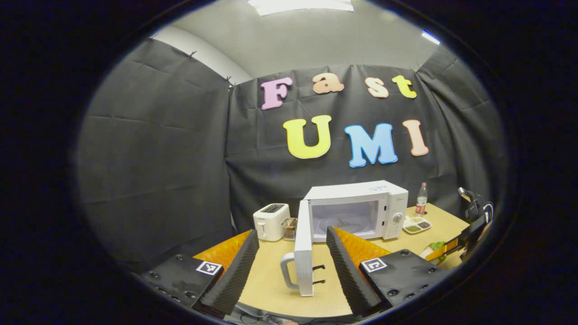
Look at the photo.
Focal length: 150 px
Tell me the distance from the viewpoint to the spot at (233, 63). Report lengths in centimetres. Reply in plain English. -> 184.6 centimeters.
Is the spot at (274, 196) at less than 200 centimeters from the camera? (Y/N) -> Y
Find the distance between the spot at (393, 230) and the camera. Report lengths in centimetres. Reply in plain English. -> 43.8 centimeters.
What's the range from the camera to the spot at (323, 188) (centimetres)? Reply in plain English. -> Approximately 73.2 centimeters.
